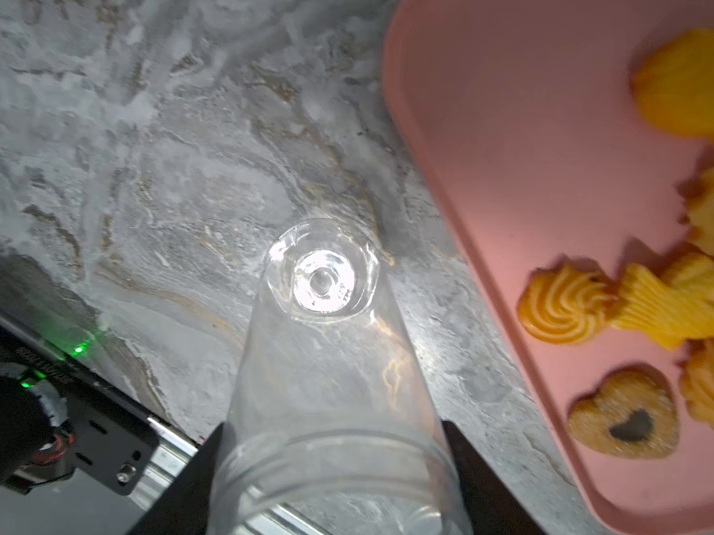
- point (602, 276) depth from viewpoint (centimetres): 16.1
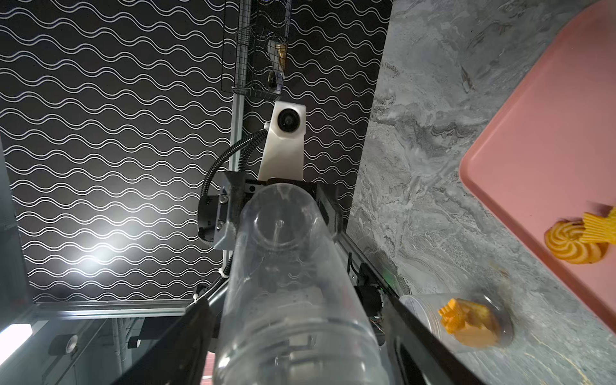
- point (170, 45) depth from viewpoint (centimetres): 54.7
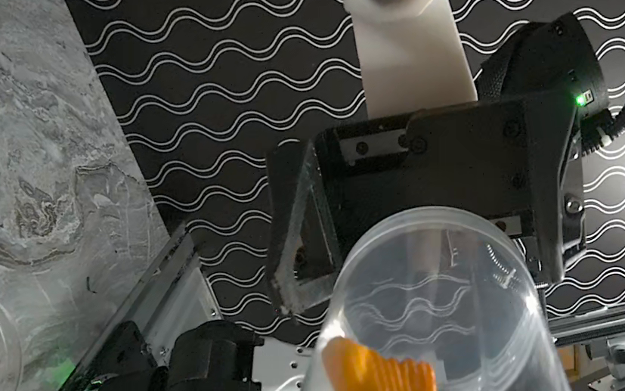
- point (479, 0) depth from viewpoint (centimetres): 62.3
